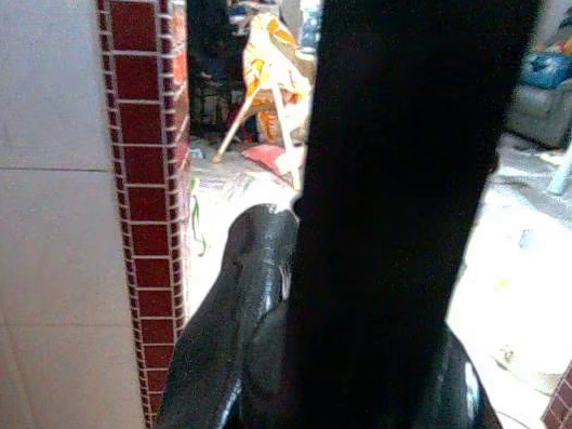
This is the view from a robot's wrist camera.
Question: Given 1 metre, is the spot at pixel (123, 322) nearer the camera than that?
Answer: Yes

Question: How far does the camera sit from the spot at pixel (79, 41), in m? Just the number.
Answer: 0.443

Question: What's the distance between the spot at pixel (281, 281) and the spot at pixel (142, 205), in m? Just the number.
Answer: 0.486

